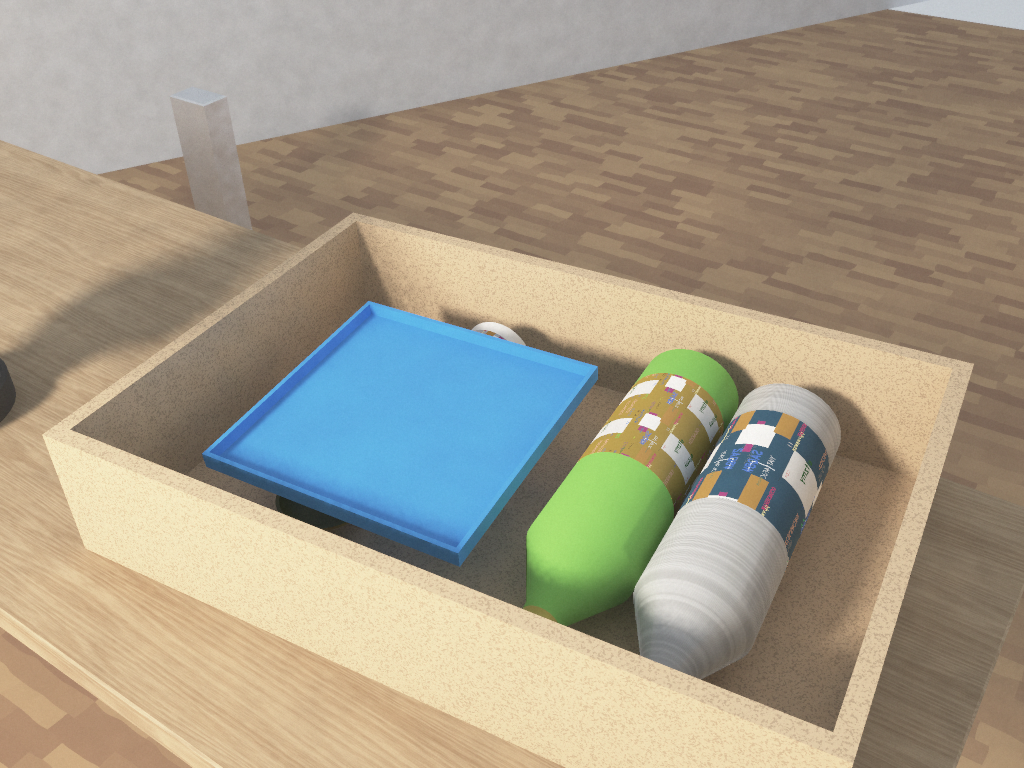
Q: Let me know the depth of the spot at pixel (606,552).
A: 718 mm
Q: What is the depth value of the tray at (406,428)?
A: 839 mm
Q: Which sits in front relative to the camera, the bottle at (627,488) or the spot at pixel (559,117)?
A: the bottle at (627,488)
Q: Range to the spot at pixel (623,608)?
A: 773 mm
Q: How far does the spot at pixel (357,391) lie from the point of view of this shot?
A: 879 mm
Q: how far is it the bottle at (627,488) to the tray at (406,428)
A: 195 mm
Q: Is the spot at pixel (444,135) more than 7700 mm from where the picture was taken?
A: no
